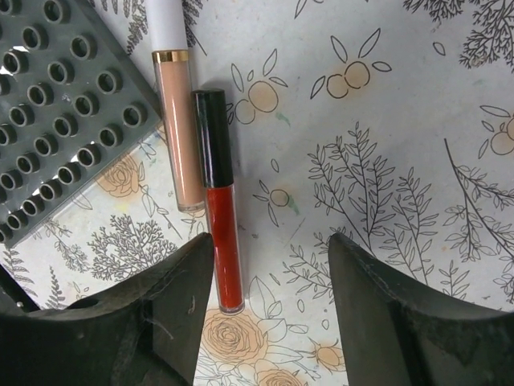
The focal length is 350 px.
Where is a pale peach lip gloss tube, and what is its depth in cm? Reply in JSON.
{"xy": [168, 46], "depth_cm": 12.9}
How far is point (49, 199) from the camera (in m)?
0.166
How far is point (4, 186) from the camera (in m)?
0.169
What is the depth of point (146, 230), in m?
0.176
